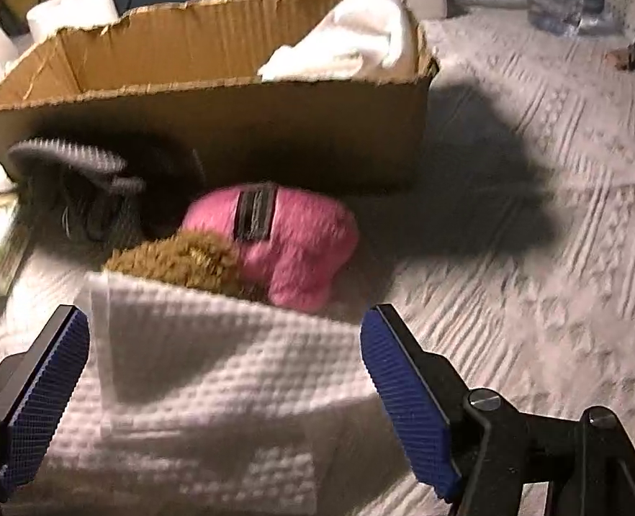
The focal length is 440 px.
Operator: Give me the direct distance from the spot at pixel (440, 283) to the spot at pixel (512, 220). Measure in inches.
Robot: 2.2in
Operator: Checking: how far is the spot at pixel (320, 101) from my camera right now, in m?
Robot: 0.180m
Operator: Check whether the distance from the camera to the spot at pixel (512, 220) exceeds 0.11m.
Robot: Yes
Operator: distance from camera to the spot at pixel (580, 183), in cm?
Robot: 21.4cm
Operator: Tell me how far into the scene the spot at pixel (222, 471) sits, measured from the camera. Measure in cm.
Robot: 11.5cm
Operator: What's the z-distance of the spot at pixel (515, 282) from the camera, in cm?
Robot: 18.0cm
